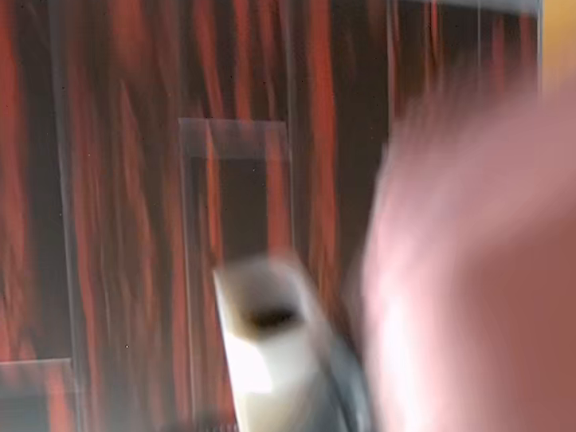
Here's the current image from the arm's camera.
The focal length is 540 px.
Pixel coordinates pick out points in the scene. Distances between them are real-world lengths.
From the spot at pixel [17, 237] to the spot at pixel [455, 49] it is 505 millimetres.
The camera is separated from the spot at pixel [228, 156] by 612 millimetres.
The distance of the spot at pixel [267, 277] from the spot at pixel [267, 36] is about 468 millimetres.
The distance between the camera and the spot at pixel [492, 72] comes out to 637 millimetres.
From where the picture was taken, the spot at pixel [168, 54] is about 613 millimetres away.
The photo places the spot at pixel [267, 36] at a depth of 622 millimetres.
